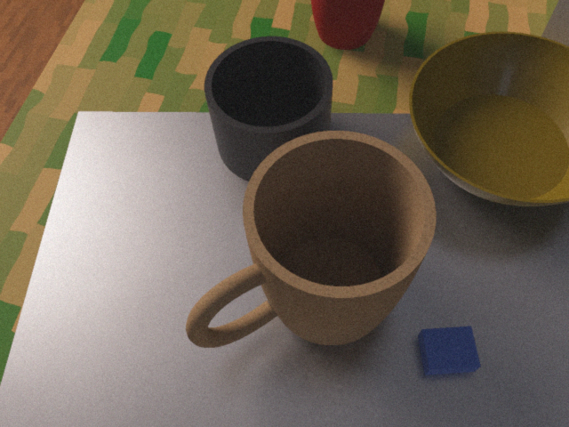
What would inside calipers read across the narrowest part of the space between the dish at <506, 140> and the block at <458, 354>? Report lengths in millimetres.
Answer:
72
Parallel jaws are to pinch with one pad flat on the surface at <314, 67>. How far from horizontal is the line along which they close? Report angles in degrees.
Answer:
0
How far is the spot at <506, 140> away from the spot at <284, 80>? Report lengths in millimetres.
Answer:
154
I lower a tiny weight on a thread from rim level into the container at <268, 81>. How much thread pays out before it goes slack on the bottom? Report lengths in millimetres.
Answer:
48
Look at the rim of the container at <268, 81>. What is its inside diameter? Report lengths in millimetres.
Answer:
68
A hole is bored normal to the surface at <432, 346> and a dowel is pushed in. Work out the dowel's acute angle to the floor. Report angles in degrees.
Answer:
90
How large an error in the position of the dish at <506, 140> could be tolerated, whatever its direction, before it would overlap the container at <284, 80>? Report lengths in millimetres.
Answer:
47
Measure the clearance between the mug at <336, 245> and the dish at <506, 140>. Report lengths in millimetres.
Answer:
46
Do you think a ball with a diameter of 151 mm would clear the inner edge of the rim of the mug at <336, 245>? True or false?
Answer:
false
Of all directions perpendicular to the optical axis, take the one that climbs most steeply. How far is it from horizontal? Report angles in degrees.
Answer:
30
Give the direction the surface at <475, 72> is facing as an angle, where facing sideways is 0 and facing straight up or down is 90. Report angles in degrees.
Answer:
34
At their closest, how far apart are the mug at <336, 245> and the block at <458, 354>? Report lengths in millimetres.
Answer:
19
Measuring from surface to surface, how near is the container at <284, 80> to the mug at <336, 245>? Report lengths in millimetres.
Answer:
35
